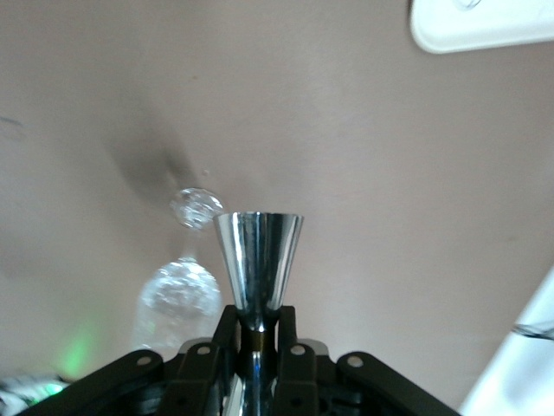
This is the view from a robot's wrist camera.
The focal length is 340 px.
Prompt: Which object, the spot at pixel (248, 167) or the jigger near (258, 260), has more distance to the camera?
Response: The spot at pixel (248, 167), I'd say.

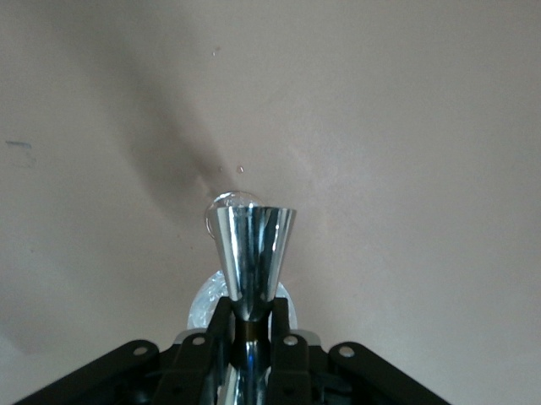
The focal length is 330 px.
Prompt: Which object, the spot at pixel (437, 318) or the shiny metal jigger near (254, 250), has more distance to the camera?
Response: The spot at pixel (437, 318), I'd say.

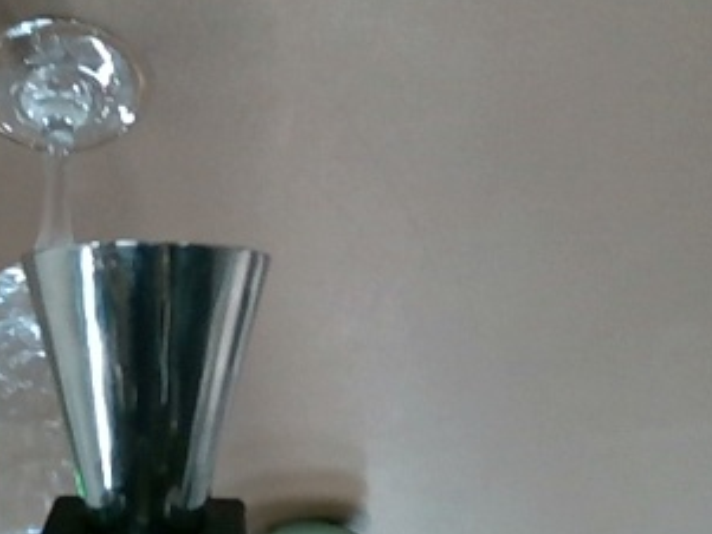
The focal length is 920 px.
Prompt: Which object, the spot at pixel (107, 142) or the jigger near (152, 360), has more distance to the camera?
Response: The spot at pixel (107, 142), I'd say.

